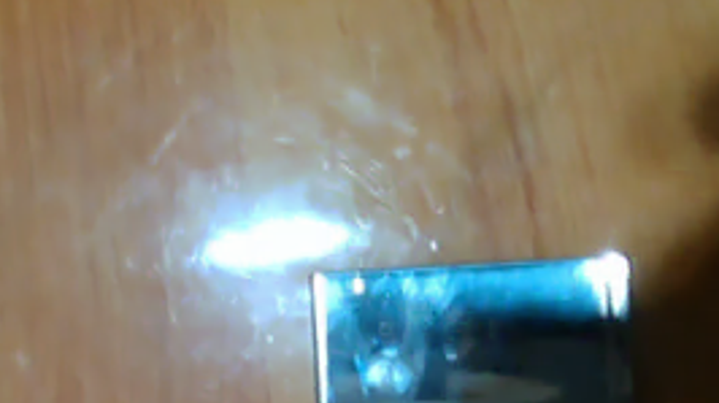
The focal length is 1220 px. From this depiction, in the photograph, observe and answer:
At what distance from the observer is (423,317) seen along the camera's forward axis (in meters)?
0.40

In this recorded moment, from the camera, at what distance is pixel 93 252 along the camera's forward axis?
40.9 centimetres

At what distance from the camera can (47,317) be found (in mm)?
411

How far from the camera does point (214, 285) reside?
0.41 meters

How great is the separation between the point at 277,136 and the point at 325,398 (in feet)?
0.29

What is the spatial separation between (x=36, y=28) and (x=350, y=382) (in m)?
0.16

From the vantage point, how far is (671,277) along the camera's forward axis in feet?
1.29

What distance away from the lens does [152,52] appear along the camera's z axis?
40.7 centimetres

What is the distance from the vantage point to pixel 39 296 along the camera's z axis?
41.1 cm

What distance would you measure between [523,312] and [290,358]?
7.8cm

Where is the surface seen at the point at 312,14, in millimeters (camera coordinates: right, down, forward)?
(-16, -61, 403)

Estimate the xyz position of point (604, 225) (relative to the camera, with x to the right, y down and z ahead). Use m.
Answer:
(0.079, 0.008, 0.396)

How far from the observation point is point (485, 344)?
1.300 feet

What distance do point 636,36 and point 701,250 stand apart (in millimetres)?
71

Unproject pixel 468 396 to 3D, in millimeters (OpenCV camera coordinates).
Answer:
(35, 63, 394)

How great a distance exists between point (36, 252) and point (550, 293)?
0.17m

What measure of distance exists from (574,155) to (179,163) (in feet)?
0.43

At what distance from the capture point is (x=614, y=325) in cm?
39.4
